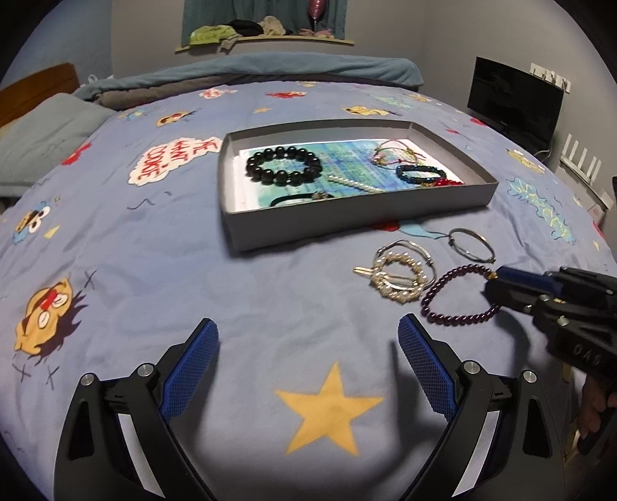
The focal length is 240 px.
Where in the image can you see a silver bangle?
[472,245]

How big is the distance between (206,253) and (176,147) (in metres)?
0.260

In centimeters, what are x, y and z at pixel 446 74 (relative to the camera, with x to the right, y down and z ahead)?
(117.2, -152.6, 130.8)

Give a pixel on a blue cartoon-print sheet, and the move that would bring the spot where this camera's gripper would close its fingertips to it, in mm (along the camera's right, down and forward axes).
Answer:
(154, 270), offset (-118, -23, 25)

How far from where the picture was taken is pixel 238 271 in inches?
6.34

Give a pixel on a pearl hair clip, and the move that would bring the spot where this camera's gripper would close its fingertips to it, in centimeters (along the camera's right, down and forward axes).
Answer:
[397,278], offset (6.1, -1.9, 2.4)

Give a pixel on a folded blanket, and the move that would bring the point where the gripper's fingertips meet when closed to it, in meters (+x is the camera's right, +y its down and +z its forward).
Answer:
[270, 71], offset (-0.169, -0.856, 0.696)

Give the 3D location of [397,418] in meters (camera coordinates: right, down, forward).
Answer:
(0.046, 0.083, 0.093)

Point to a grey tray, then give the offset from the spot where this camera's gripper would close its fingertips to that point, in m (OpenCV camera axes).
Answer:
(347, 220), offset (0.030, -0.061, 0.046)

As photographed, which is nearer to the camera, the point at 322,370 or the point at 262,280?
the point at 322,370

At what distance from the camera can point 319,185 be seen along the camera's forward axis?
0.234m

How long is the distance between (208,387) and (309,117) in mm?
466

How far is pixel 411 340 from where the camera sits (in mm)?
95

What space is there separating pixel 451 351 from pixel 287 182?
211 millimetres

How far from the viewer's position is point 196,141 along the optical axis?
33.1cm

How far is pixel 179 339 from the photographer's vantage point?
119 mm

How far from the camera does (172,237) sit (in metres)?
0.182

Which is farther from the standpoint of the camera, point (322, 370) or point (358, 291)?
point (358, 291)

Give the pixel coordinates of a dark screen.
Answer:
[513,104]

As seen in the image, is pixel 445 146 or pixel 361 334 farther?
pixel 445 146

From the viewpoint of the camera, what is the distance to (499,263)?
0.524 feet

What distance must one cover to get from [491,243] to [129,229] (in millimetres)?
354

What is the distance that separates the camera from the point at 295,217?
16.1cm
